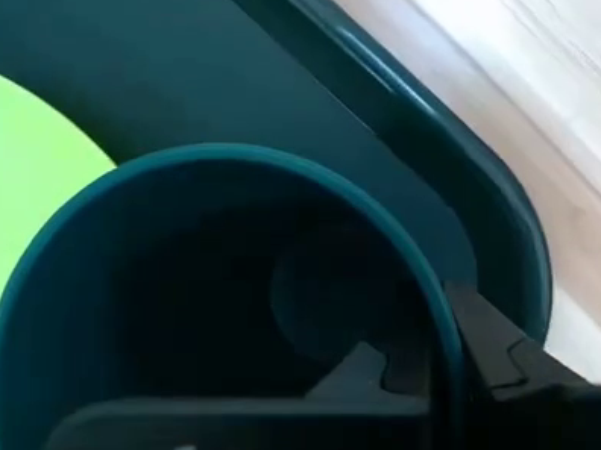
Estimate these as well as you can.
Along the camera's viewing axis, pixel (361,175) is 187 millimetres out.
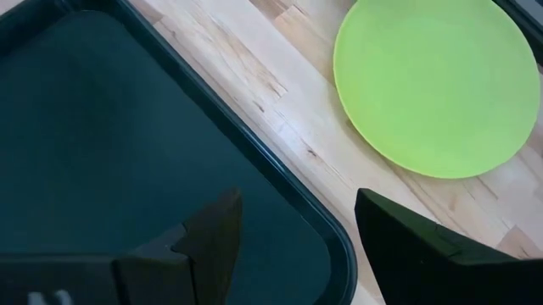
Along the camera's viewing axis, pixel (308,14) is 337 millimetres out.
